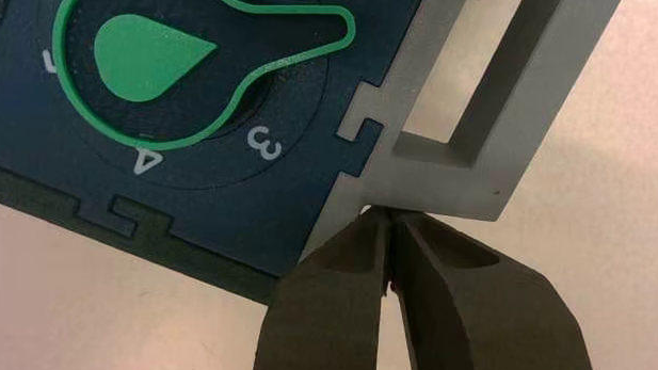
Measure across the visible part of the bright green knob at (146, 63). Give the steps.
Physical size ~ 2.1 cm
Edges: (132, 101), (162, 24)
Size in the image = sqrt((162 - 132)**2 + (101 - 24)**2) = 83 px
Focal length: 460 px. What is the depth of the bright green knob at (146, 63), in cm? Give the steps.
Depth = focal length * physical size / size in the image = 460 * 2.1 / 83 = 11.6 cm
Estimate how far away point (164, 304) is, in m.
0.229
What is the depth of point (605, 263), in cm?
22.8
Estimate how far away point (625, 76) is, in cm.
20.7
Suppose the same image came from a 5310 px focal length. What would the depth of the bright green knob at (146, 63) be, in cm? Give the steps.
Depth = focal length * physical size / size in the image = 5310 * 2.1 / 83 = 134.3 cm
